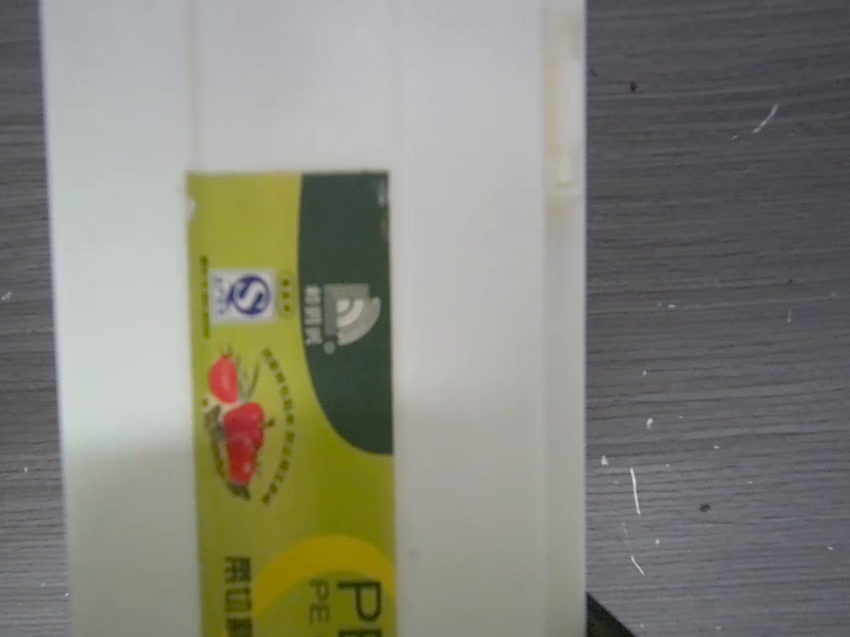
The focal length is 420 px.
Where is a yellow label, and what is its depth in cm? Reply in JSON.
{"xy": [289, 247], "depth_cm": 6.0}
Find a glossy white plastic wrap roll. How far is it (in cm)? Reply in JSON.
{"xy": [425, 86], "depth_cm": 6.1}
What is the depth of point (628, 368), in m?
0.153
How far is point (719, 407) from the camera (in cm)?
15.3
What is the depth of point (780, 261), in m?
0.150
